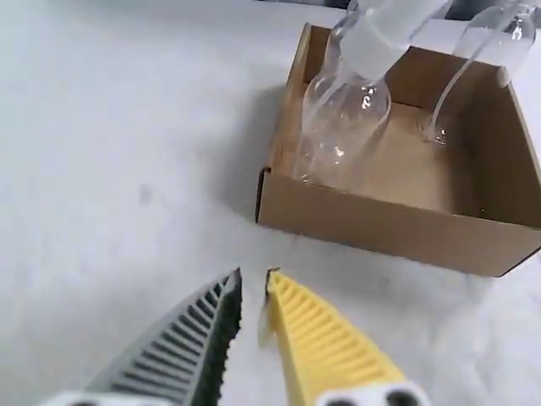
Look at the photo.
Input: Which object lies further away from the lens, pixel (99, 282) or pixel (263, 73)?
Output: pixel (263, 73)
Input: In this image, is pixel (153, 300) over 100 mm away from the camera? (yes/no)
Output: yes
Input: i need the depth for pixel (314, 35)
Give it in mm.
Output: 289 mm
